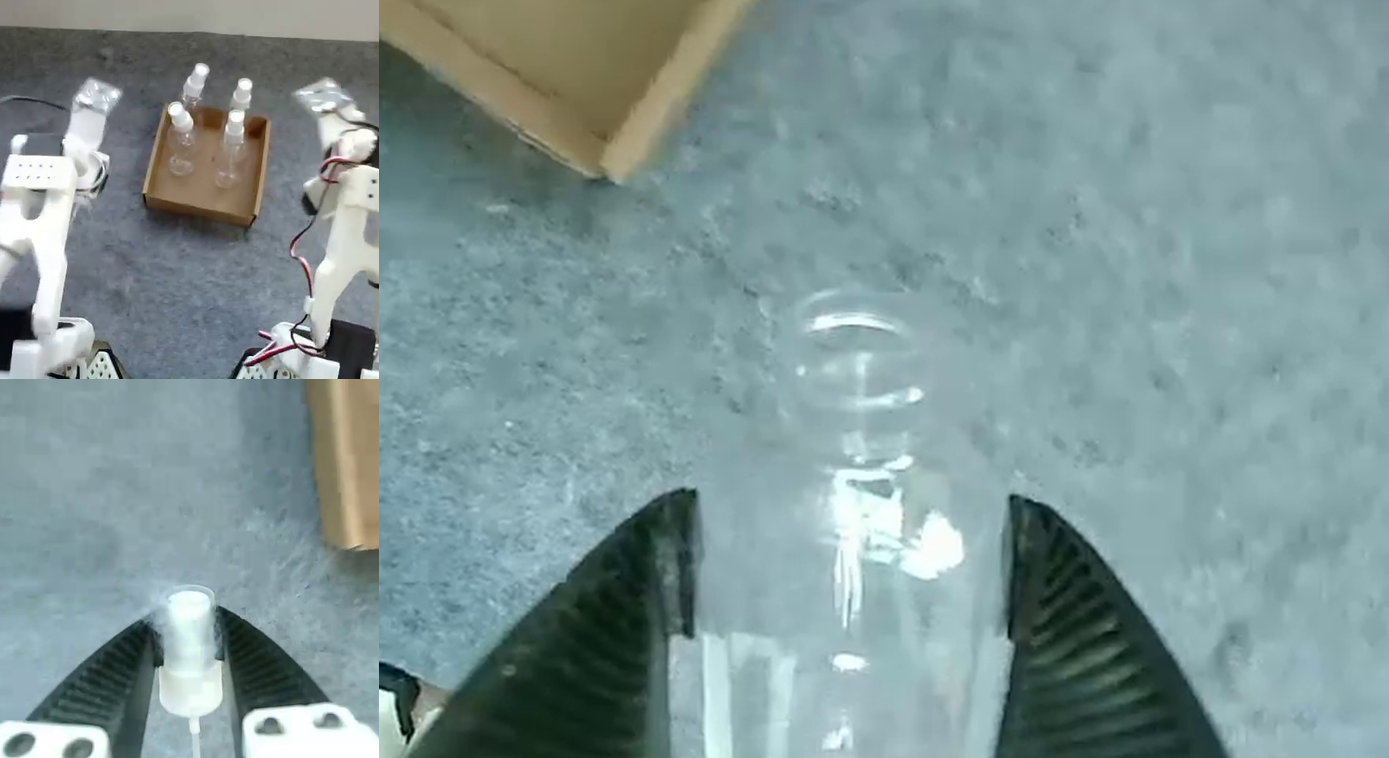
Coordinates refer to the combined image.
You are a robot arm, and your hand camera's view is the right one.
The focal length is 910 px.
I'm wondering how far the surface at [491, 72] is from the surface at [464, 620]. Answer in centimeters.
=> 14.7 cm
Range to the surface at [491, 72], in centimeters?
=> 20.0 cm
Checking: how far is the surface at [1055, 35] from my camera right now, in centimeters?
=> 23.1 cm
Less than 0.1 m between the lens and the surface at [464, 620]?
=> no
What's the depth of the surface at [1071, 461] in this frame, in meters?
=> 0.265 m
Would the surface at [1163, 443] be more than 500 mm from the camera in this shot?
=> no
